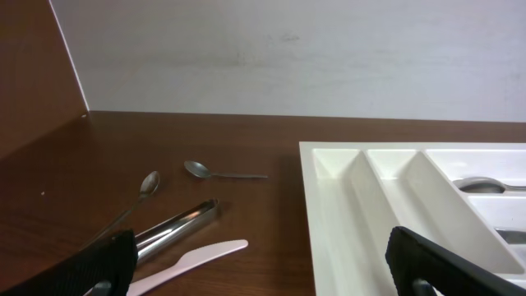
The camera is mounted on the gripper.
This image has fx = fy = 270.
* **gripper advance to level with the spoon @ x=194, y=167:** 295 mm.
* **gripper advance to level with the pale utensil @ x=210, y=252:** 144 mm.
* **in-hand camera vertical offset from the gripper axis to the pale utensil @ x=210, y=252:** 161 mm down.
* **the spoon @ x=194, y=167 L/R of the gripper:** Left.
* **left/right shift for the pale utensil @ x=210, y=252:** 58 mm left.
